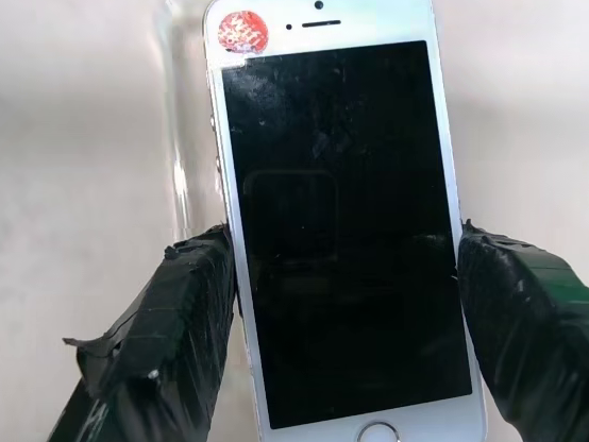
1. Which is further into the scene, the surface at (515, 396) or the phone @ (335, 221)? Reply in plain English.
The phone @ (335, 221) is the farther one.
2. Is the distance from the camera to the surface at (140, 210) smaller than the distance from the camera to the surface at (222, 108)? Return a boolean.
false
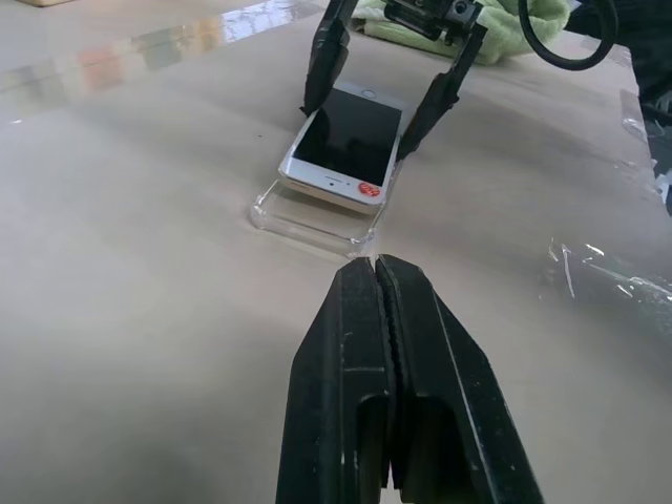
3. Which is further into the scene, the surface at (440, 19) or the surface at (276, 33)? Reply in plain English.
The surface at (276, 33) is the farther one.
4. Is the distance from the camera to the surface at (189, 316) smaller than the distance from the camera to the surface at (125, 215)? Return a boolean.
true
